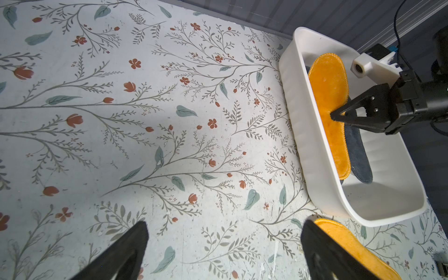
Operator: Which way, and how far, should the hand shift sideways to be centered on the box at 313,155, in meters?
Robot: right 0.146
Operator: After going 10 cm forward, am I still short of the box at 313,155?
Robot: yes
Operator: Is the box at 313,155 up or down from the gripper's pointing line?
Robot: down
